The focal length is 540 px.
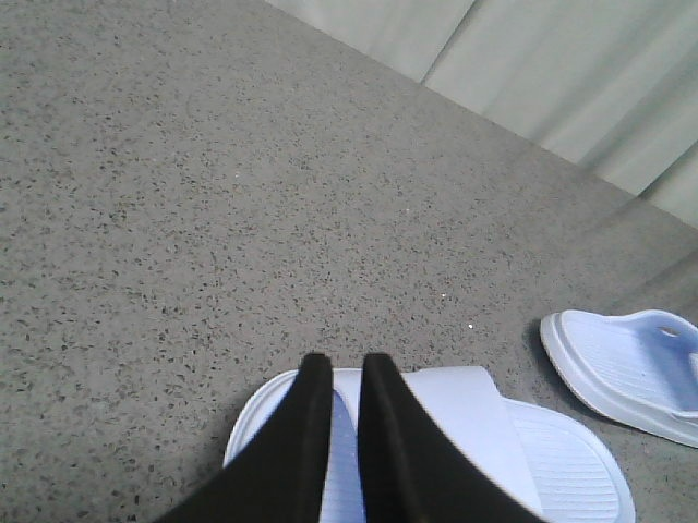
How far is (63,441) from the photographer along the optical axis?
0.199m

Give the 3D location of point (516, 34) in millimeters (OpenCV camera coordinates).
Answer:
(178, -219, 577)

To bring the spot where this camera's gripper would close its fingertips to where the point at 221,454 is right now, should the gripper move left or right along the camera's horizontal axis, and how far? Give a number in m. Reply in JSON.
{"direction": "left", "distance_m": 0.053}

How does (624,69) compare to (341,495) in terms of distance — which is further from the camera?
(624,69)

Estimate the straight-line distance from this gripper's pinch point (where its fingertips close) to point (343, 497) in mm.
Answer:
131

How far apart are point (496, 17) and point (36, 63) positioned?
43.4cm

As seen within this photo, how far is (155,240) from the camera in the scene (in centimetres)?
27.9

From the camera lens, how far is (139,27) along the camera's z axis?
1.283 ft

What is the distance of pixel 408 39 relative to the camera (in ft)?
1.890

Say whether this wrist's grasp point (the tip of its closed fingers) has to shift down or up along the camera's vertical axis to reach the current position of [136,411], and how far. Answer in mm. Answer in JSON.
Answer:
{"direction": "down", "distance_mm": 37}

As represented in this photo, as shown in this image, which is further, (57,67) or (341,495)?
(57,67)

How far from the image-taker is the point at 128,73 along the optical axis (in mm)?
353

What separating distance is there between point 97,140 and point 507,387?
0.291 m

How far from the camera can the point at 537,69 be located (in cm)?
64.0

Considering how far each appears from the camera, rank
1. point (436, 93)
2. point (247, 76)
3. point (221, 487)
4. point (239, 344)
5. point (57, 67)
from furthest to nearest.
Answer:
1. point (436, 93)
2. point (247, 76)
3. point (57, 67)
4. point (239, 344)
5. point (221, 487)

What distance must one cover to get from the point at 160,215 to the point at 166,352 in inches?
3.25

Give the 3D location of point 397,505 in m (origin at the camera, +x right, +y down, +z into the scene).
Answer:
(0.006, 0.033, 0.068)

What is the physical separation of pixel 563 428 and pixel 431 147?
0.299m

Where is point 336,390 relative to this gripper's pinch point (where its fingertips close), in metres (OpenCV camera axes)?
(-0.005, 0.034, 0.121)

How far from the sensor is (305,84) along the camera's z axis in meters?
0.469

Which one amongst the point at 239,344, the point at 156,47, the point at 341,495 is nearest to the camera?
the point at 341,495

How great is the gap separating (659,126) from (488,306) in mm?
455

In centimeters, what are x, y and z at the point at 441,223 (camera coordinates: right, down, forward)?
(7.5, -1.3, 44.1)

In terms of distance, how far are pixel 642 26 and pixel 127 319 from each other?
0.612m

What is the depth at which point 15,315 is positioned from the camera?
0.219 meters

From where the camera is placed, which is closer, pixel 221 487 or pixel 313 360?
pixel 221 487

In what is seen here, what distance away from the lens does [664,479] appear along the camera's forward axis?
0.377 metres
